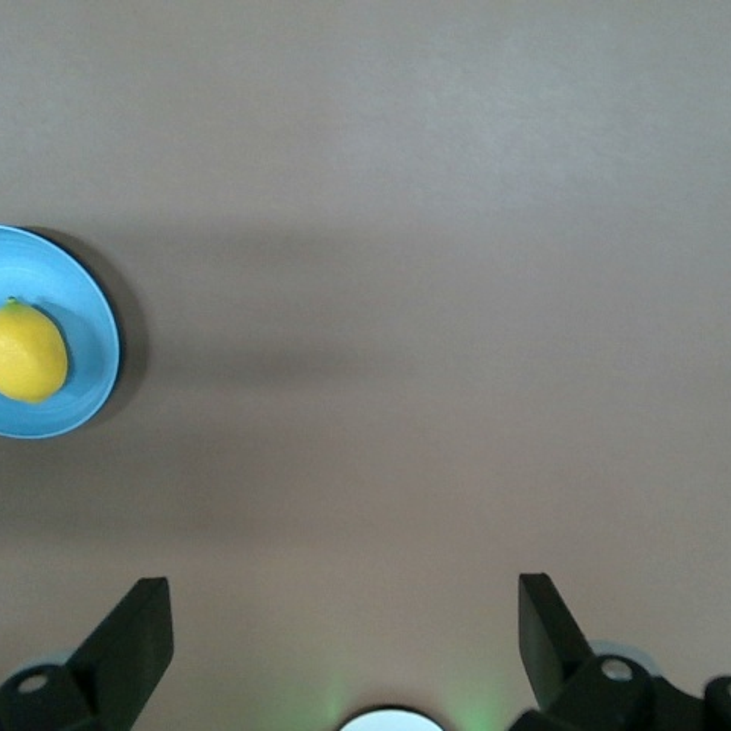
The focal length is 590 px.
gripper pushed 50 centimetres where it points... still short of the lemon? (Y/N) N
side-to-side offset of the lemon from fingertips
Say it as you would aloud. twenty-nine centimetres to the left
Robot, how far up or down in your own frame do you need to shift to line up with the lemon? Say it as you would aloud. four centimetres up
